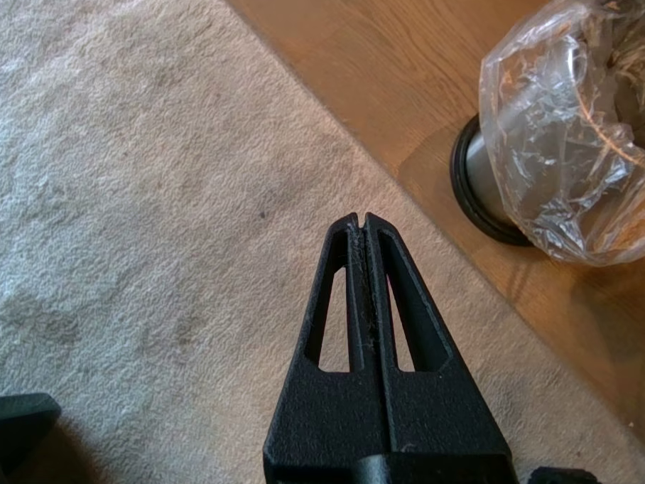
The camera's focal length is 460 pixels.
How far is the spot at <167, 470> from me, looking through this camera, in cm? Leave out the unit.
63.2
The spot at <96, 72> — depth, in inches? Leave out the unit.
29.0
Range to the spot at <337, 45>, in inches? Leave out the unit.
30.3
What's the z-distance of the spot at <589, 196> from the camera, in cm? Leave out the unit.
43.1
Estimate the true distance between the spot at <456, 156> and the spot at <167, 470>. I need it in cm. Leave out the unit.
62.7
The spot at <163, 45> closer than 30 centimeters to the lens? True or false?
False
